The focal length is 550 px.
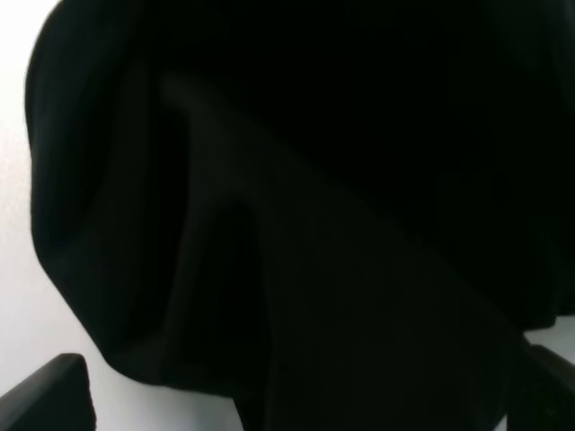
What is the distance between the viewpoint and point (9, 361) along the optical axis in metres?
0.188

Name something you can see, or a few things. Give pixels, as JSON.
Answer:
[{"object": "black cloth", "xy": [296, 225]}]

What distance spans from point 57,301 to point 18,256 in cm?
2.1

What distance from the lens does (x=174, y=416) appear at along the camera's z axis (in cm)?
18.4

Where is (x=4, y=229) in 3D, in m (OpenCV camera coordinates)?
(-0.101, 0.004, 0.196)

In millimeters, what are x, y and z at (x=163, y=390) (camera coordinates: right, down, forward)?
(-42, 58, 186)

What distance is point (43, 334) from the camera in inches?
7.45

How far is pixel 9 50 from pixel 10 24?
10 millimetres

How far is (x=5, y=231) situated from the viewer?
0.196m

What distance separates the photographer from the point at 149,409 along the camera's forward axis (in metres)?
0.185

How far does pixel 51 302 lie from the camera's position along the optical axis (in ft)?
0.628

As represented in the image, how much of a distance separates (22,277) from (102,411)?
0.179ft

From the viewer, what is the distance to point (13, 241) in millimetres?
195

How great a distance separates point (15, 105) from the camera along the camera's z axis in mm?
202

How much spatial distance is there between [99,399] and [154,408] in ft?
0.061
